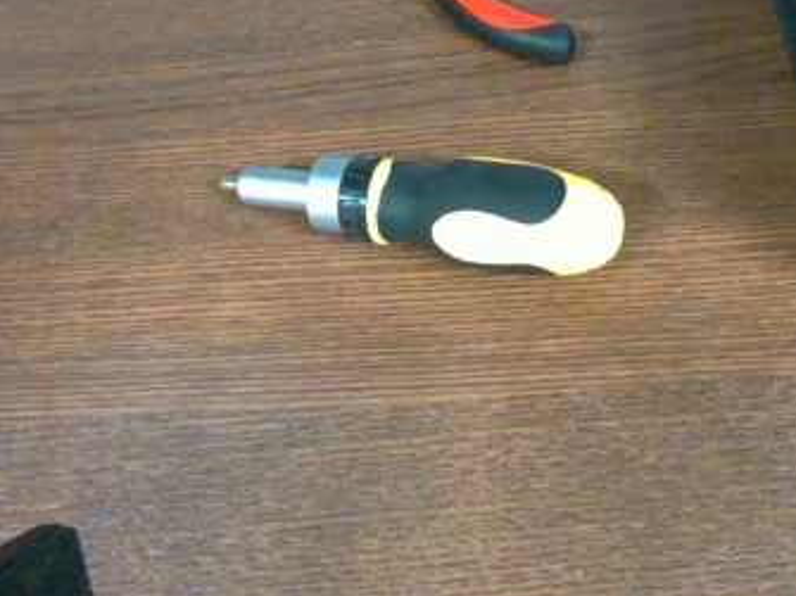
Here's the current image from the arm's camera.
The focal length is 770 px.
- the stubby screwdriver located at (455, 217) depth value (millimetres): 200
